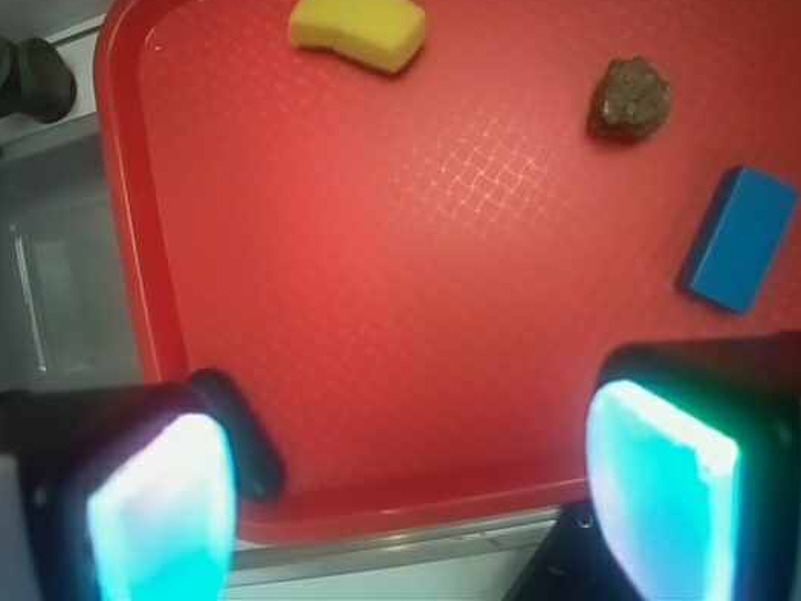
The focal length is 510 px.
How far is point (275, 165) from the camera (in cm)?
25.3
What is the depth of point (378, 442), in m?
0.244
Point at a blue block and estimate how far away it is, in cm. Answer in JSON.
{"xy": [740, 239], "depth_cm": 21.8}
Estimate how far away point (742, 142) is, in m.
0.233
